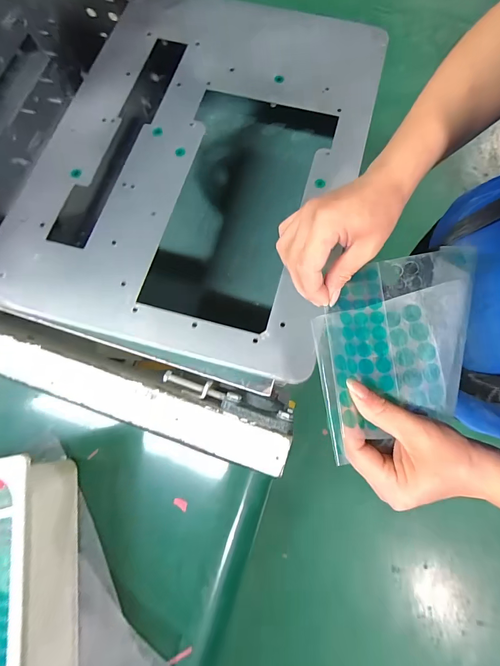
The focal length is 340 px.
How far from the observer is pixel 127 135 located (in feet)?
1.667

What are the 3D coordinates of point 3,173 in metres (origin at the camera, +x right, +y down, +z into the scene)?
(-0.358, -0.244, 0.517)

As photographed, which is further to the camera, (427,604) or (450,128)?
(427,604)

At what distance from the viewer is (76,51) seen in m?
0.582

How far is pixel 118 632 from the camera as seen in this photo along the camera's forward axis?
0.420m

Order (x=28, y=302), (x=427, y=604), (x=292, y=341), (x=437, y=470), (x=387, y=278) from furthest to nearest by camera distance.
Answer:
(x=427, y=604), (x=28, y=302), (x=292, y=341), (x=387, y=278), (x=437, y=470)

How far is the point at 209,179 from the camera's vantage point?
50.8cm

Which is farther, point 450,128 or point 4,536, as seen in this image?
point 4,536

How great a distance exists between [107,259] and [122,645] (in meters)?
0.389

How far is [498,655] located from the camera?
4.610 ft

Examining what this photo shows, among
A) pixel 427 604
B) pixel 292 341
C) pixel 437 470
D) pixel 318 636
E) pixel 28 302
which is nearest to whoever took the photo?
pixel 437 470

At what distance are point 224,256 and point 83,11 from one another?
441 mm

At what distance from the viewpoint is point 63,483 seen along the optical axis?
1.405 ft

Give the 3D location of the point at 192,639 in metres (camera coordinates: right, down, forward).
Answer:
(-0.056, 0.321, 0.443)

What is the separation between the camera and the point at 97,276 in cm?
35.3

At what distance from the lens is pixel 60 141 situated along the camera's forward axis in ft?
1.258

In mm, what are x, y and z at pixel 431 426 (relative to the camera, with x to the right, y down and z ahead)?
(124, 59, 228)

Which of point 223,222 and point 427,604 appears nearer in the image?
point 223,222

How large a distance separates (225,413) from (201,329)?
0.150m

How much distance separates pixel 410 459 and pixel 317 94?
39.1 cm

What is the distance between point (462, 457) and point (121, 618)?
15.22 inches

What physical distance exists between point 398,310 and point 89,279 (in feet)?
0.961

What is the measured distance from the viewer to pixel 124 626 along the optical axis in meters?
0.419
